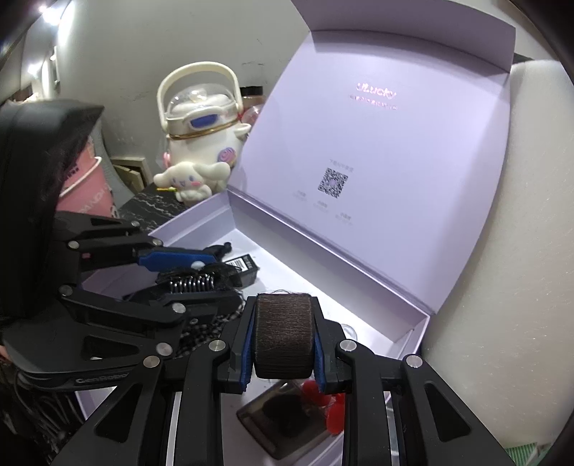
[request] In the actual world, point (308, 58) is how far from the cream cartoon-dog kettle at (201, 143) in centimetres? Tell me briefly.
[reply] About 14.6 centimetres, straight-line.
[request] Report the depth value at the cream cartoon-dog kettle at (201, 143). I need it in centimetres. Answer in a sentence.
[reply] That's 19.3 centimetres.
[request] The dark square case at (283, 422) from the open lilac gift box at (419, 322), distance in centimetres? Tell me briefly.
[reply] Approximately 11.0 centimetres.
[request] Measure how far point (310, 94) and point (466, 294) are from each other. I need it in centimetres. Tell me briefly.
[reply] About 21.0 centimetres apart.
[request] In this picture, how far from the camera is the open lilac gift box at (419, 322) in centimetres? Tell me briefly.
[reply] Depth: 12.4 centimetres.
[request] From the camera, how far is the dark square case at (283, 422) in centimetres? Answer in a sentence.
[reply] Its depth is about 9.9 centimetres.
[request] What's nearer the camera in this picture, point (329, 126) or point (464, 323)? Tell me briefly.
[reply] Point (464, 323), I think.
